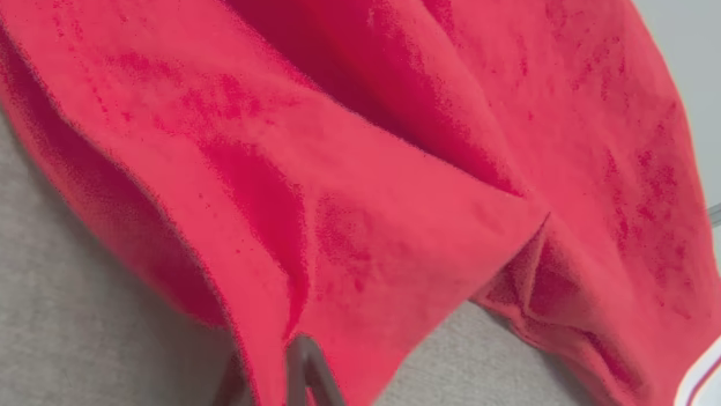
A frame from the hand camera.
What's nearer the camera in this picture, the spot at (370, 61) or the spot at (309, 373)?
spot at (309, 373)

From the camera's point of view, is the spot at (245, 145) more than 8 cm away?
Yes

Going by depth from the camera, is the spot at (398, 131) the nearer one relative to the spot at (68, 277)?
No

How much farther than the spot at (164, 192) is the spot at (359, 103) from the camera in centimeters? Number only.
6.3

